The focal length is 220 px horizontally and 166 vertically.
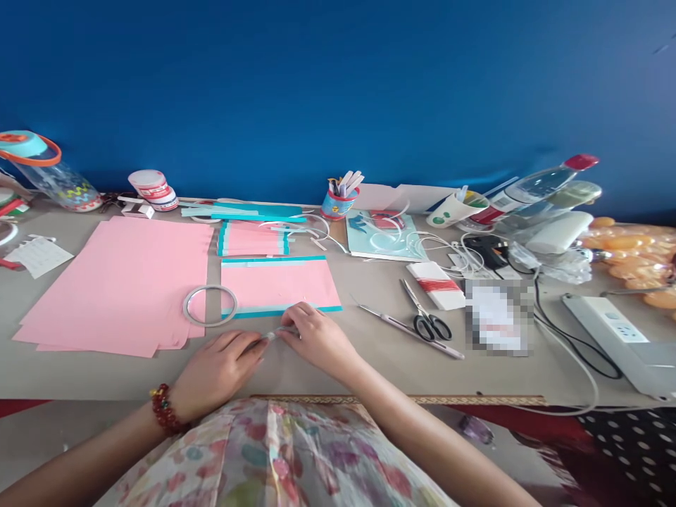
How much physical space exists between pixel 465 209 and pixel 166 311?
64.4 cm

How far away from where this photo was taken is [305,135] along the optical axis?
0.428 m

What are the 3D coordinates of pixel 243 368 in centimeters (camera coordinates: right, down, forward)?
(-11.8, 19.8, 26.3)

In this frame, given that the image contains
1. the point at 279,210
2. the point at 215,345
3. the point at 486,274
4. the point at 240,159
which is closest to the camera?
the point at 215,345

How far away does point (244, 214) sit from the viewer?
459 mm

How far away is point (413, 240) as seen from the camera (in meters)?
0.569

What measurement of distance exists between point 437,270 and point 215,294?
0.438 metres

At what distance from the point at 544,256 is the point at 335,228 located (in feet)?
1.500

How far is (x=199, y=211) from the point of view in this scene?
0.410 meters

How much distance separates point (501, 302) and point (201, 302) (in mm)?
562

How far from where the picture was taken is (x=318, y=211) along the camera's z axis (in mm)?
539

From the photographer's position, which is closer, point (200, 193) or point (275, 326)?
point (275, 326)

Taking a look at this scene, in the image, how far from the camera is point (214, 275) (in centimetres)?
36.4

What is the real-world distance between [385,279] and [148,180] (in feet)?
1.725

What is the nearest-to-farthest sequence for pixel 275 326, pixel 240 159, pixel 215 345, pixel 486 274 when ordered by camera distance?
pixel 215 345 < pixel 275 326 < pixel 240 159 < pixel 486 274

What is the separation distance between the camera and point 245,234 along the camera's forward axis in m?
0.431

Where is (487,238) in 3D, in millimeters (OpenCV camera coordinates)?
(320, -45, 628)

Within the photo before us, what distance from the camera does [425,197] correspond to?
1.994 feet

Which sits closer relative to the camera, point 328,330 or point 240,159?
point 328,330

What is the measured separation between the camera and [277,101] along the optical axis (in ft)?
1.286

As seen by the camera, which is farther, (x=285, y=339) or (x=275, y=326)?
(x=275, y=326)

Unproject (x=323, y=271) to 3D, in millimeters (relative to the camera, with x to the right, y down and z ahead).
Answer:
(-31, 47, 451)

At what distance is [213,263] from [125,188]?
312 mm
